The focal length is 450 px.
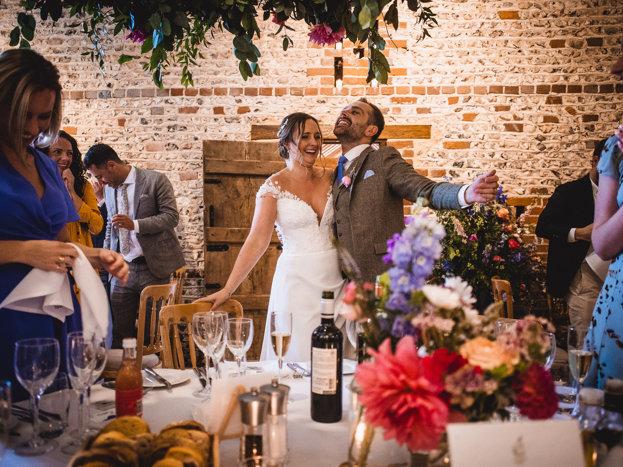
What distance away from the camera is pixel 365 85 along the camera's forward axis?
391 centimetres

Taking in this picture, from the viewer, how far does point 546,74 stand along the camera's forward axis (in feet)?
12.7

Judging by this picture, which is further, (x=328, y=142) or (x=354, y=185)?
(x=328, y=142)

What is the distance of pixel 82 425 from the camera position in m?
0.98

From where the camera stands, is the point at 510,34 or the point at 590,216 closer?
the point at 590,216

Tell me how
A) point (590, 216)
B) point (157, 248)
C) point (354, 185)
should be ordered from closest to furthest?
1. point (354, 185)
2. point (590, 216)
3. point (157, 248)

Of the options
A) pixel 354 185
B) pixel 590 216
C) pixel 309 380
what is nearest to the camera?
pixel 309 380

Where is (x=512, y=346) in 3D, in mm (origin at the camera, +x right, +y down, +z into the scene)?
(316, 178, 709)

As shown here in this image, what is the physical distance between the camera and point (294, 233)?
2466 mm

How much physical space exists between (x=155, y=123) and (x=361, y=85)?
186 cm

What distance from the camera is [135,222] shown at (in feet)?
11.2

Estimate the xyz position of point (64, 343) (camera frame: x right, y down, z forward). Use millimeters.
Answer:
(-782, 349, 1414)

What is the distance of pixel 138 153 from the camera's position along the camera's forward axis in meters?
4.03

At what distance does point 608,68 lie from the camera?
3.84m

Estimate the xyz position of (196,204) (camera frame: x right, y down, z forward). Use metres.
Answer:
(-1.04, -0.26, 4.04)

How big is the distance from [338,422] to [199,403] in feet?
1.11

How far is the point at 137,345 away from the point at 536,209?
11.0 feet

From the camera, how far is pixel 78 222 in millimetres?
2899

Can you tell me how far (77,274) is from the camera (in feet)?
4.13

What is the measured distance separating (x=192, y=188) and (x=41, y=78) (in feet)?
8.98

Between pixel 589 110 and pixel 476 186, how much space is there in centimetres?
294

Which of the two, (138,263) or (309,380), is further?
(138,263)

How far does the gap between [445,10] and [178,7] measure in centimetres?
333
